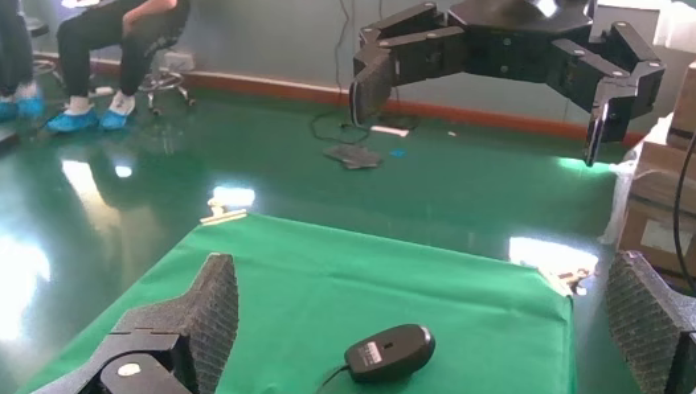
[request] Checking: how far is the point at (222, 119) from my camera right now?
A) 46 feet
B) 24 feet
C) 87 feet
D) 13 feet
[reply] D
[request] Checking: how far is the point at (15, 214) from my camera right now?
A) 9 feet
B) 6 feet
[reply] A
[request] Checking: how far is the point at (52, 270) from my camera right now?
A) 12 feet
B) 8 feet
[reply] B
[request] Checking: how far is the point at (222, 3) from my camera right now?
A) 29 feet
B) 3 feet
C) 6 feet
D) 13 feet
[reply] D
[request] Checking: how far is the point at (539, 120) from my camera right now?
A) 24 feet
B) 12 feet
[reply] B
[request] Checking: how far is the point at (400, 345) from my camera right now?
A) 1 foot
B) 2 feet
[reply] B
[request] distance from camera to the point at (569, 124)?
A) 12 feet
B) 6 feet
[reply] A
